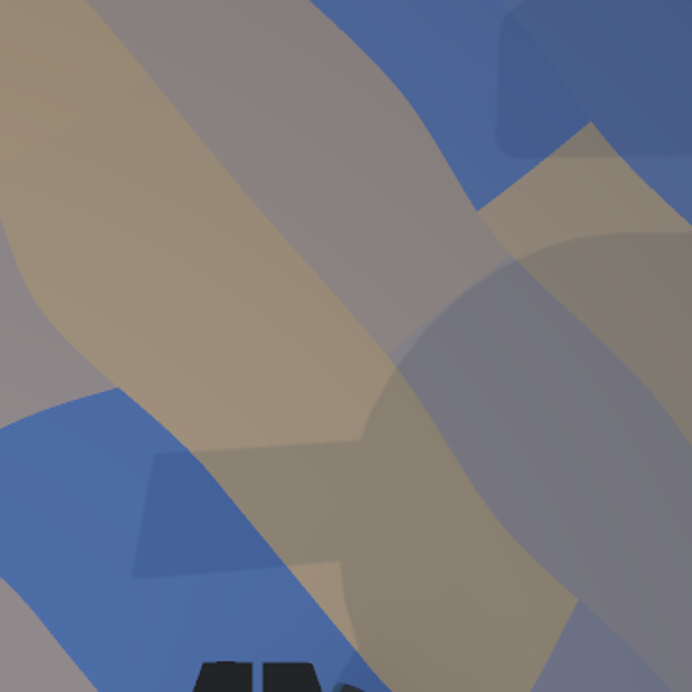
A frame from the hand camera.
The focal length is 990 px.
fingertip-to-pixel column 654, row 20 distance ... 23.3 cm
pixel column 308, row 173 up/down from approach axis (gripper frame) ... 5.2 cm up
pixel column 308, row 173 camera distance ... 23.3 cm
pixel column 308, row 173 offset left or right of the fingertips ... 1.2 cm right
